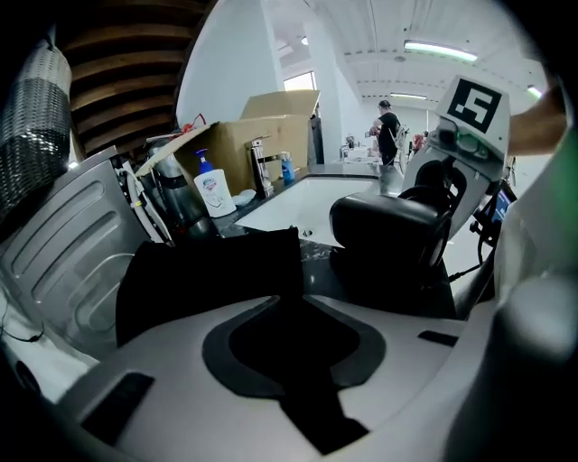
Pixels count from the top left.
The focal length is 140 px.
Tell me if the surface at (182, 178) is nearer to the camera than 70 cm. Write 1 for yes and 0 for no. 0
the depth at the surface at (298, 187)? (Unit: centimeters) The depth is 53.8 cm.
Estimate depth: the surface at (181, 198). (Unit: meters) Somewhere near 1.021 m.
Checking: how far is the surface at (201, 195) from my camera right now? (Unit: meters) Approximately 0.304 m.
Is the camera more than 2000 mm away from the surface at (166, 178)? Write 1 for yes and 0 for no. 0
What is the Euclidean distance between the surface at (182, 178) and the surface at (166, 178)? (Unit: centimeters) The distance is about 14.4 cm.
